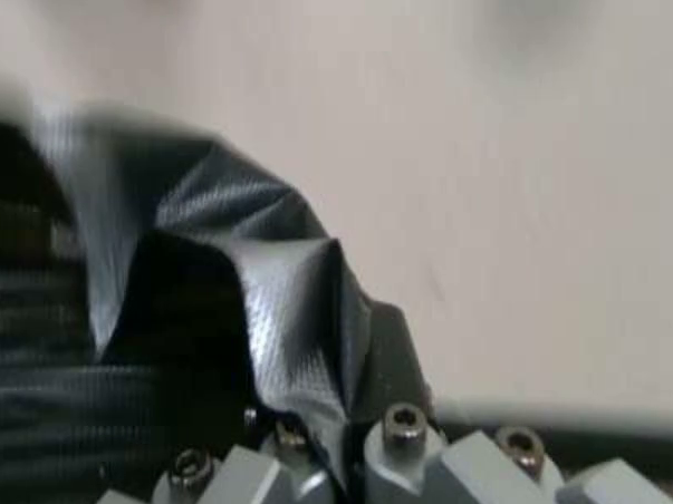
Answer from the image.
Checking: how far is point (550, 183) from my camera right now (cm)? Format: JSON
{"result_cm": 37.6}
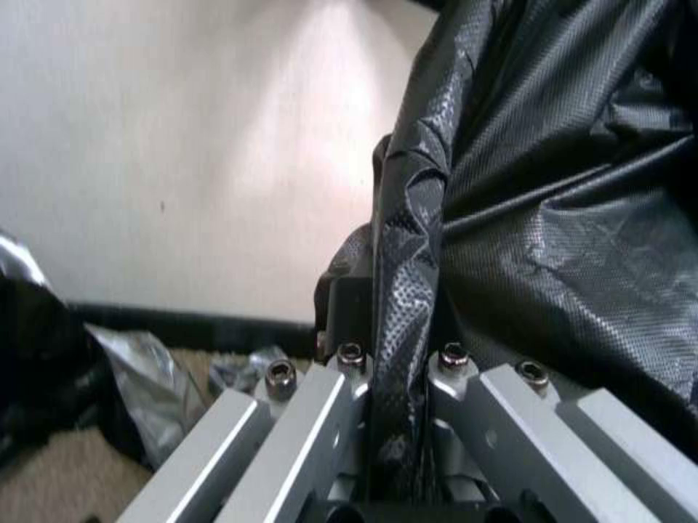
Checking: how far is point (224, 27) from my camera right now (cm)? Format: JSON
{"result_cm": 30.9}
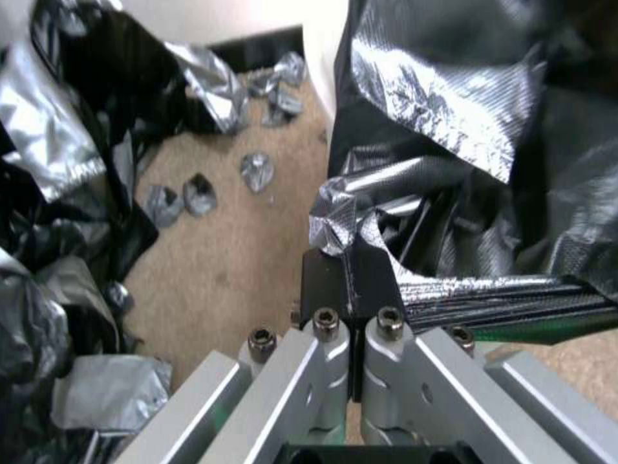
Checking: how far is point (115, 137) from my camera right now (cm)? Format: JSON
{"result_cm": 45.4}
